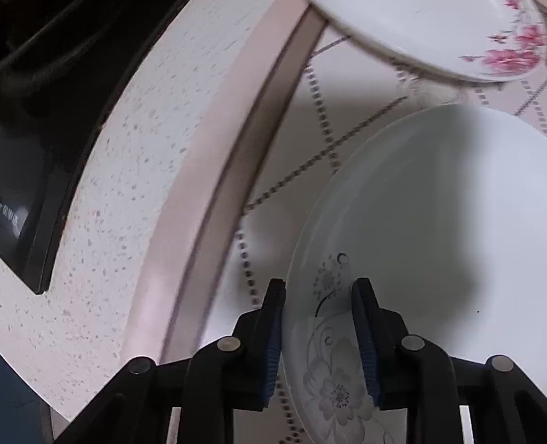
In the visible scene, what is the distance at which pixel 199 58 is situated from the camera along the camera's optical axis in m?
0.189

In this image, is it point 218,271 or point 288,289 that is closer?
point 288,289

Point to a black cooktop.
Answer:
(27, 150)

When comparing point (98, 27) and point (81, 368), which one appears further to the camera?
point (98, 27)

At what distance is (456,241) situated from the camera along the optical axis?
0.478 ft

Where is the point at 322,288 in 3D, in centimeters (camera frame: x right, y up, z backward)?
(1.9, -2.7, -11.7)

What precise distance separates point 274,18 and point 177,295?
0.205m

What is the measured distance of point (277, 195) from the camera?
0.170 metres

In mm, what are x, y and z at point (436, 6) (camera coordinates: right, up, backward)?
(136, 190, -182)

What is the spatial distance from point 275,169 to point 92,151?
136 mm

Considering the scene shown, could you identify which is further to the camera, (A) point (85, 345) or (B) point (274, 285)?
(A) point (85, 345)

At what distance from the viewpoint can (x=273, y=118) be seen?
178mm

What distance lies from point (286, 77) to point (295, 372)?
0.171m

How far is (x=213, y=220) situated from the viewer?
0.172 meters

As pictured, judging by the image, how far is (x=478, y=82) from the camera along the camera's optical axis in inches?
6.67

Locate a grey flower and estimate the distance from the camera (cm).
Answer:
(338, 394), 11.6 cm

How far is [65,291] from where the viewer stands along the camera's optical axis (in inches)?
6.81

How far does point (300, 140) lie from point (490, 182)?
0.119m

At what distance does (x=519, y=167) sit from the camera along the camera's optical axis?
13.6cm
